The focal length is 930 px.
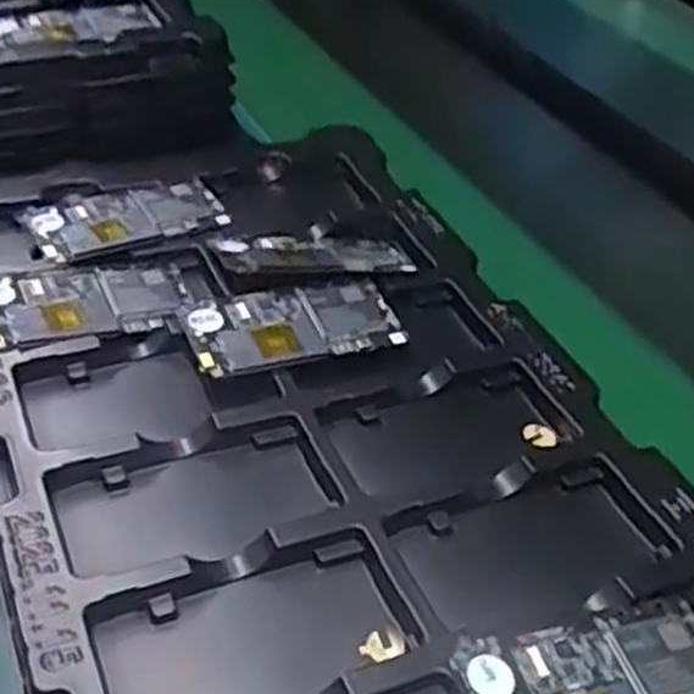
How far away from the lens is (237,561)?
42.7cm

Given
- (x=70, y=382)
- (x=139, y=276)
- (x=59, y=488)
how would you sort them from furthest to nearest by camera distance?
1. (x=139, y=276)
2. (x=70, y=382)
3. (x=59, y=488)

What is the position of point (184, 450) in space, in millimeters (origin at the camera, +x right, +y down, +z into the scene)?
(-84, 54, 481)

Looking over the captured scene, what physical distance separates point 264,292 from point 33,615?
0.245m

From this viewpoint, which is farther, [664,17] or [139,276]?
[664,17]

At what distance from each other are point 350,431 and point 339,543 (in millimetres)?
85

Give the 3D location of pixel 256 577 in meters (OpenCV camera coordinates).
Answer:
(-0.041, 0.106, 0.425)

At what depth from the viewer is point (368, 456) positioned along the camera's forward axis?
1.600ft

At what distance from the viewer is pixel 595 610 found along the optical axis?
0.419 meters

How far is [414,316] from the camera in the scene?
22.91 inches

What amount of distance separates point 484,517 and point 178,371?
187 mm

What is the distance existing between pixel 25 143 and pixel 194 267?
6.89 inches

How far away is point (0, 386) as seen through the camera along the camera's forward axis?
483mm

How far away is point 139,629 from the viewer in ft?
1.298

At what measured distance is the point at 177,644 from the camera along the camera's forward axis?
0.395 m

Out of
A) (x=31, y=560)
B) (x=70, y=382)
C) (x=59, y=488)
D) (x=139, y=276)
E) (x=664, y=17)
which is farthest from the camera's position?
(x=664, y=17)

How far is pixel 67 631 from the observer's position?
1.234ft

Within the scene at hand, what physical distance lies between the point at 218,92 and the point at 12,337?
288 millimetres

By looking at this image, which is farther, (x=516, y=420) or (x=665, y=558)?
(x=516, y=420)

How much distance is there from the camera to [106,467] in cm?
46.1

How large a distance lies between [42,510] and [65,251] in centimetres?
21.0

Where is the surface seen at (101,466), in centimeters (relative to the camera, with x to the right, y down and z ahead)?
(-12.1, 5.9, 46.0)

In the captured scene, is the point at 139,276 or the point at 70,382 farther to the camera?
the point at 139,276
